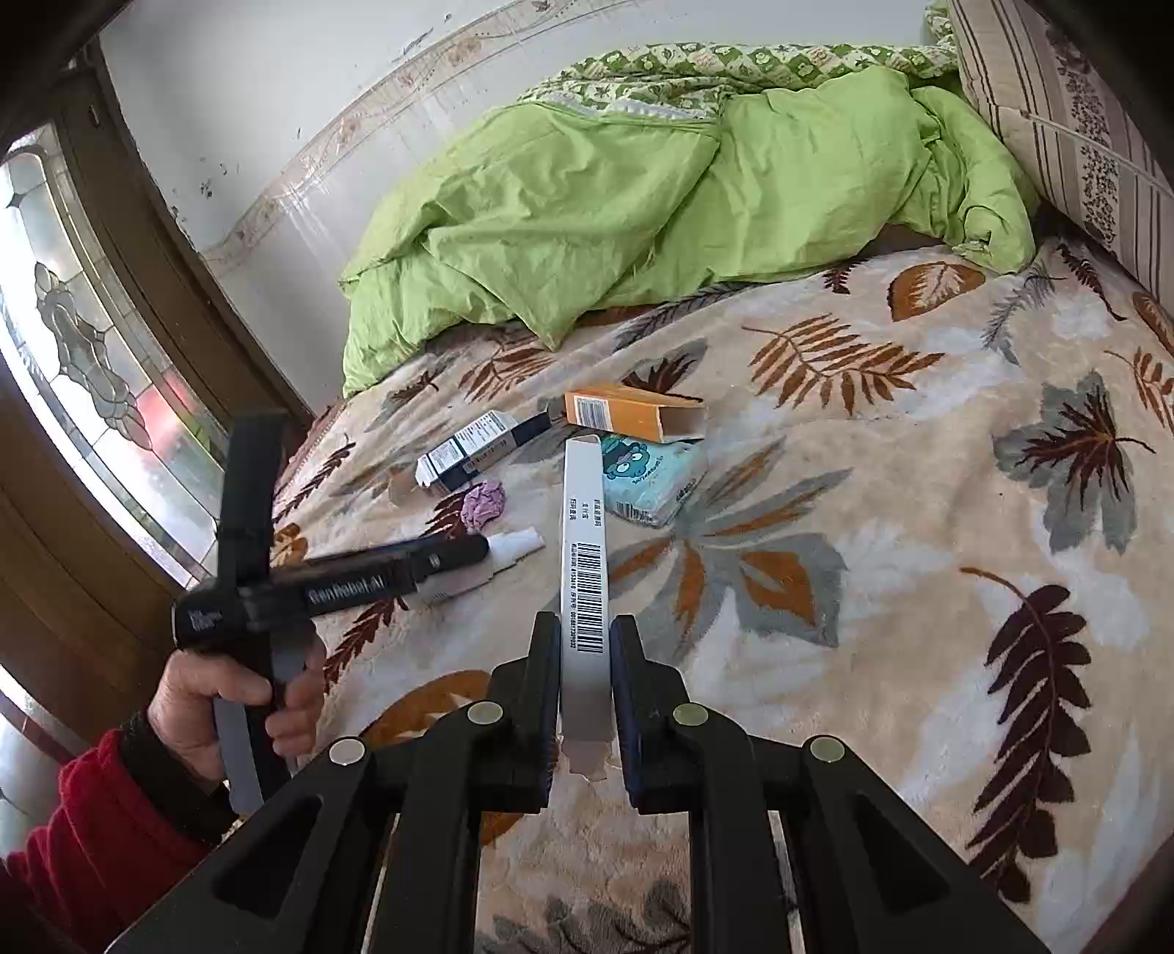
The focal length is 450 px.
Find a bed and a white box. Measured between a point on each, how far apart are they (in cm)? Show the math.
Bed: at (916, 514), depth ≈ 18.0 cm
White box: at (585, 558), depth ≈ 13.0 cm
Offset across the image ≈ 16.7 cm
Depth offset = 18.0 − 13.0 = 5.0 cm
Total distance = √(offset across the image² + depth offset²) = √(16.7² + 5.0²) = 17.4 cm
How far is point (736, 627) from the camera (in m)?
0.191
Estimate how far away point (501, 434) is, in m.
0.348
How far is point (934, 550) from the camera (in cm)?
16.3
